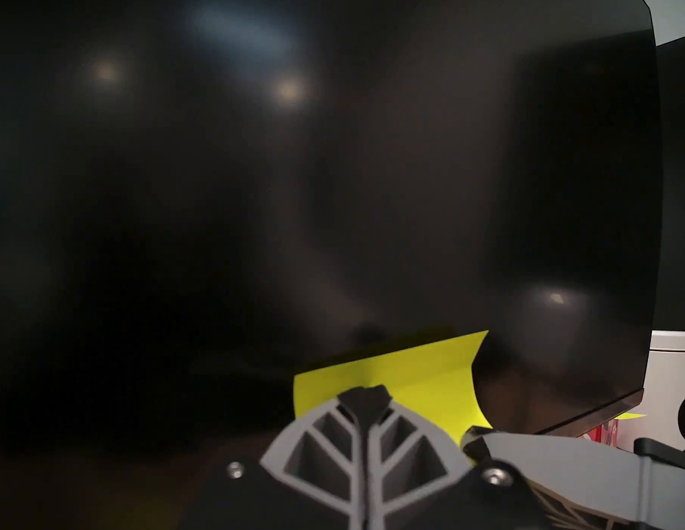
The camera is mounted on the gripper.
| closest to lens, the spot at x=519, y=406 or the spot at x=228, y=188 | the spot at x=228, y=188 |
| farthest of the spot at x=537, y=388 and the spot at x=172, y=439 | the spot at x=537, y=388 |
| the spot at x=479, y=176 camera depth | 15.3 cm |
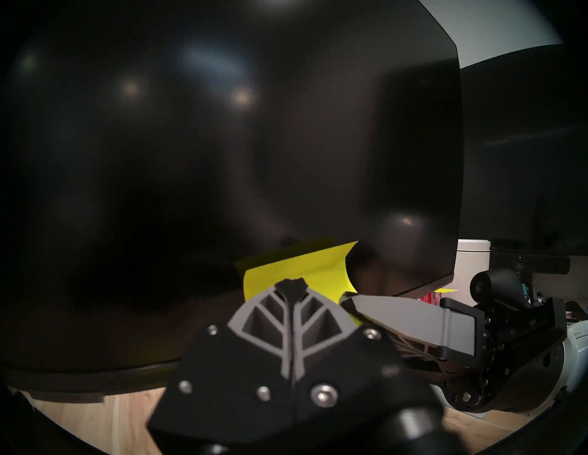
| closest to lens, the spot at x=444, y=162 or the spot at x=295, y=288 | the spot at x=295, y=288 |
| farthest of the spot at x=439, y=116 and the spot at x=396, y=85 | the spot at x=439, y=116 |
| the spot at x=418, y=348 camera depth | 11.7 cm |
